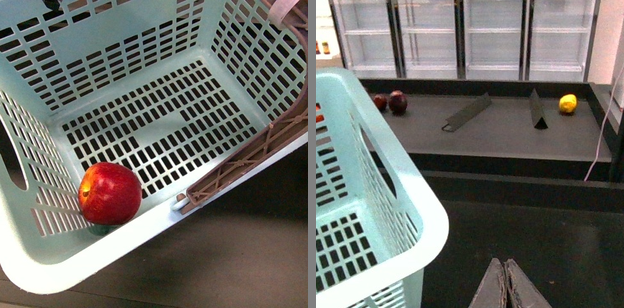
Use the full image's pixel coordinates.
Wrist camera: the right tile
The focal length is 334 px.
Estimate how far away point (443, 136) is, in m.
1.117
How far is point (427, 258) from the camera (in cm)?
21.2
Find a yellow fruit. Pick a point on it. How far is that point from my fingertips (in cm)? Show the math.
Where the fingertips would meet: pixel (501, 271), depth ~ 10.0 cm
Yellow fruit: pixel (567, 103), depth ~ 124.7 cm
Ahead = object depth - fingertip depth = 124.7 - 10.0 = 114.7 cm
Right of the fingertips ~ 33.8 cm
Down from the fingertips ~ -37.2 cm
Straight-line distance = sqrt(ahead**2 + right**2 + down**2) = sqrt(114.7**2 + 33.8**2 + (-37.2)**2) = 125.2 cm
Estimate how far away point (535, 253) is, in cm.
67.4
